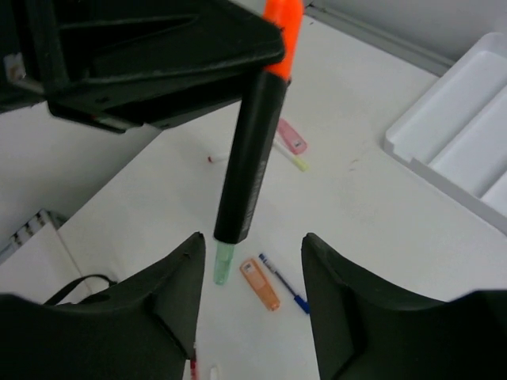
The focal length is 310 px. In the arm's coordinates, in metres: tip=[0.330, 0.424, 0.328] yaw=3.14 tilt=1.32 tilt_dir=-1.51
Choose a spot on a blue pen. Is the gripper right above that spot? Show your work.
Blue pen: pixel (298, 298)
Spot straight below the gripper: (253, 239)
Gap right in the picture ≈ -0.027 m (measured parallel to the ground, though from here the point appears right of the landing spot)
Gap up in the picture ≈ 0.014 m (measured parallel to the ground, though from here the point appears below the landing spot)
Picture right, in the arm's axes = (cos(yaw), sin(yaw)) = (cos(3.14), sin(3.14)) = (-1.000, 0.002)
Picture up, in the arm's axes = (-sin(yaw), cos(yaw)) = (-0.002, -1.000)
Move = gap right * picture right + gap up * picture up = -0.027 * (-1.000, 0.002) + 0.014 * (-0.002, -1.000) = (0.027, -0.014) m
Target = tip + move = (0.330, 0.424) + (0.027, -0.014) = (0.357, 0.410) m
Distance to move = sqrt(0.027^2 + (-0.014)^2) = 0.030 m
Lined up (within 0.02 m)? 0.030 >= 0.02, so no
